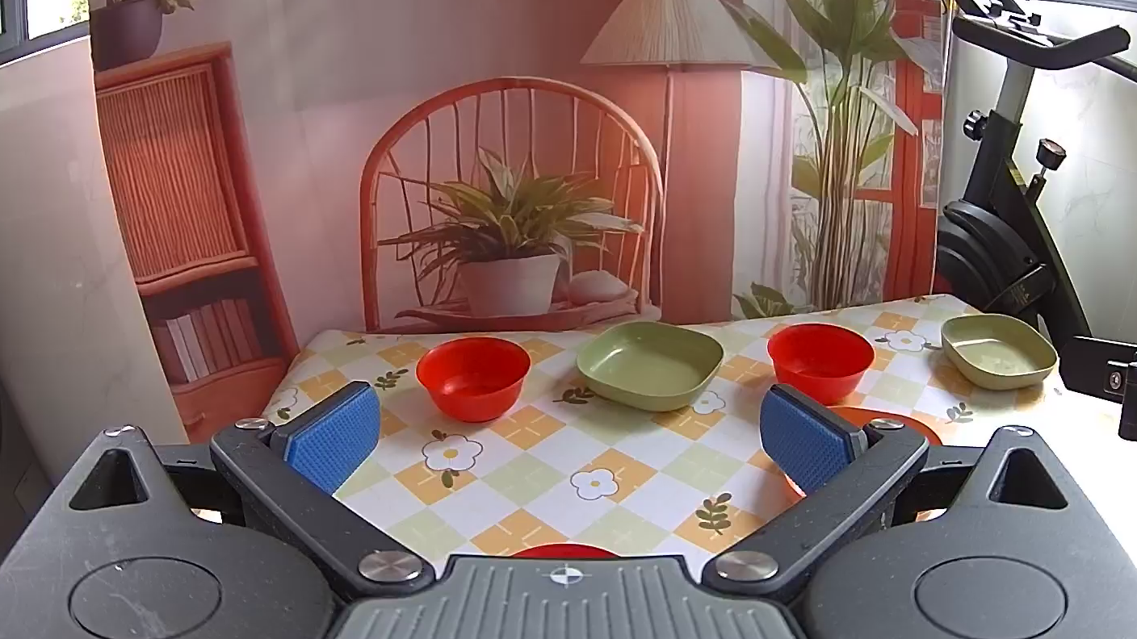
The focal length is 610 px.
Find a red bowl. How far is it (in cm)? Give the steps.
Location: (473, 378)
Endpoints: (418, 379), (523, 379)
Span in pixels = 523 - 418 = 105 px
Actual span ≈ 11.0 cm
Distance = focal length × actual span / span in pixels = 610 × 11.0 / 105 = 63.9 cm
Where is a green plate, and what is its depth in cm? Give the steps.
Location: (657, 368)
Endpoints: (584, 347), (707, 380)
Span in pixels = √((707 - 584)² + (380 - 347)²) = 127 px
Actual span ≈ 14.4 cm
Distance = focal length × actual span / span in pixels = 610 × 14.4 / 127 = 69.2 cm
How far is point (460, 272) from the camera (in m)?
0.834
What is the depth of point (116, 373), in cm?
101.0
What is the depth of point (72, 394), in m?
0.990
